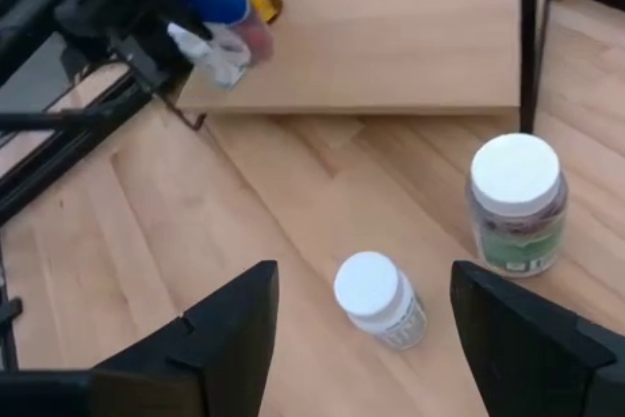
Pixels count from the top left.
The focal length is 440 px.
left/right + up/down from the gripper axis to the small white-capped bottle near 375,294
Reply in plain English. Adjust 1.9 centimeters to the right and 9.8 centimeters down.
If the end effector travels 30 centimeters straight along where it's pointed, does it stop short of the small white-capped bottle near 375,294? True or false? False.
